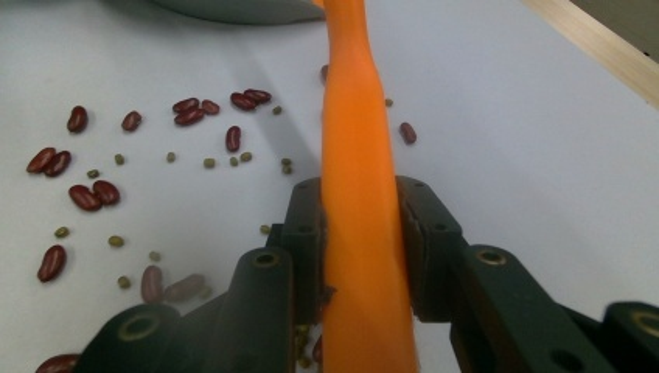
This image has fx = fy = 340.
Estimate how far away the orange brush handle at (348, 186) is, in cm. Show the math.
True size ≈ 2.0 cm
Opposite edges: (321, 187), (397, 185)
Apparent size = √((397 − 321)² + (187 − 185)²) = 76 px
Distance = focal length × true size / apparent size = 340 × 2.0 / 76 = 8.9 cm
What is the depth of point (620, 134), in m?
0.216
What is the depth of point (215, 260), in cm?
14.5
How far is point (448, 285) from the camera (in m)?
0.076
